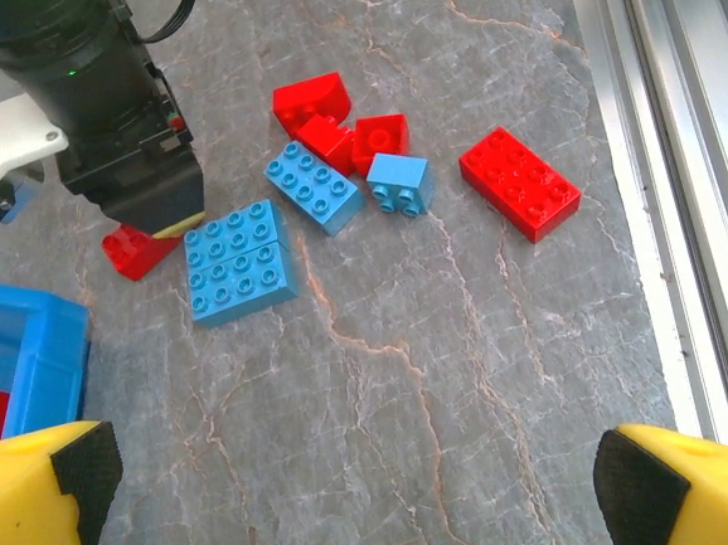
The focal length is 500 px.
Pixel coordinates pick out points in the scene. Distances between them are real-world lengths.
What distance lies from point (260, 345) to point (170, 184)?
108 mm

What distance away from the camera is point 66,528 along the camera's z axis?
0.077 meters

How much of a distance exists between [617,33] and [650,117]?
0.224 feet

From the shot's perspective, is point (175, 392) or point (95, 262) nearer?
point (175, 392)

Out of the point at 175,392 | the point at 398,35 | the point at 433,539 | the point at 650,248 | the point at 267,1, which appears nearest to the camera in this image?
the point at 433,539

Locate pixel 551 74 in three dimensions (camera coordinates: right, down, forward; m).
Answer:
(0.119, -0.126, 0.314)

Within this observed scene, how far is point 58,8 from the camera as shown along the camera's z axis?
20.0 cm

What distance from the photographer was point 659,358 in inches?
9.45

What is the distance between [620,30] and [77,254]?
414mm

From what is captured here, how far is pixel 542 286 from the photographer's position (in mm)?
268

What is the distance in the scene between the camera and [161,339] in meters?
0.324

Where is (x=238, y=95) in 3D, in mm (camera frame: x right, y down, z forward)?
(-100, -141, 388)

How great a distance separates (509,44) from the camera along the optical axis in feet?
1.090

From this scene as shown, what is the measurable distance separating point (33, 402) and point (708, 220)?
1.233 feet

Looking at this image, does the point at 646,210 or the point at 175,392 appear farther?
the point at 175,392

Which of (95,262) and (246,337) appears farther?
(95,262)

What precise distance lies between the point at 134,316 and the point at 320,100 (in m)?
0.194

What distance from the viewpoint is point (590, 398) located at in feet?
0.793

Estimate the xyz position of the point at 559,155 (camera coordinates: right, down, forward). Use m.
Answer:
(0.115, -0.069, 0.293)

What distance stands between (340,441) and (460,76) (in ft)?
0.807

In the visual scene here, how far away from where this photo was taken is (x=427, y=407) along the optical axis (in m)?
0.261

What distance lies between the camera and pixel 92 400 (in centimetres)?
32.1

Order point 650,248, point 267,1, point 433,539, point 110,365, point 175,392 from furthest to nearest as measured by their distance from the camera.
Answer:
point 267,1 > point 110,365 > point 175,392 > point 650,248 > point 433,539
